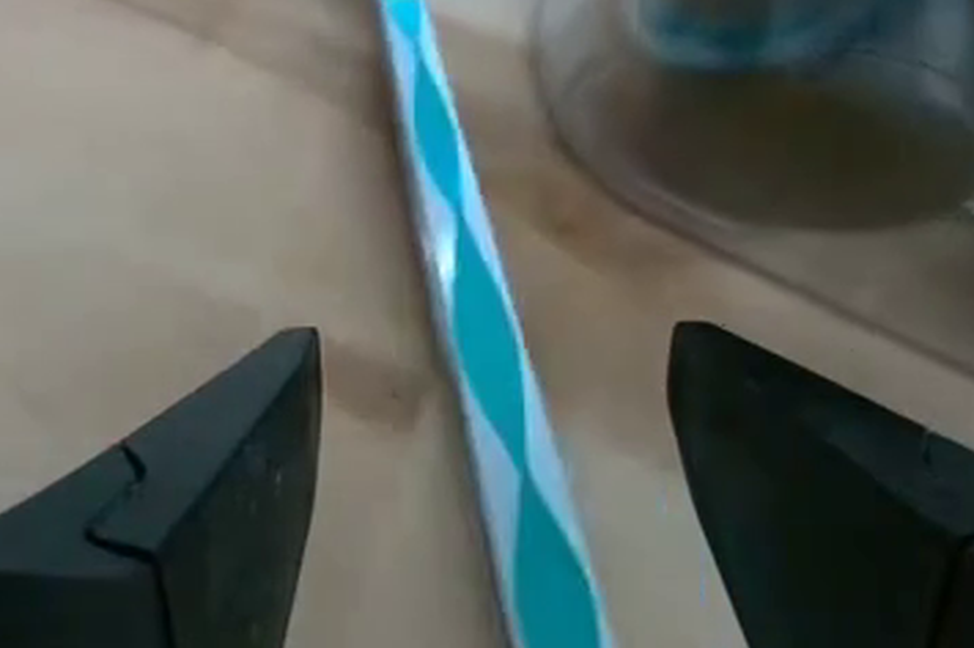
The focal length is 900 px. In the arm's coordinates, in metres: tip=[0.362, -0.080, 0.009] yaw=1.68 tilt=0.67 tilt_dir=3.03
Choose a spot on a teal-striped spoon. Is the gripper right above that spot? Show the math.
Teal-striped spoon: pixel (451, 251)
Where the gripper would land: (494, 385)
Offset right in the picture ≈ -0.006 m
Offset up in the picture ≈ 0.019 m
Picture right, in the arm's axes = (cos(yaw), sin(yaw)) = (cos(1.68), sin(1.68)) = (-0.109, 0.994)
Picture up, in the arm's axes = (-sin(yaw), cos(yaw)) = (-0.994, -0.109)
Move = offset right × picture right + offset up × picture up = -0.006 × (-0.109, 0.994) + 0.019 × (-0.994, -0.109) = (-0.018, -0.008) m
Goal = tip + move = (0.362, -0.080) + (-0.018, -0.008) = (0.344, -0.088) m
Length of the move = √((-0.018)² + (-0.008)²) = 0.01970 m
Lined up (within 0.02 m)? 0.01970 < 0.02, so yes
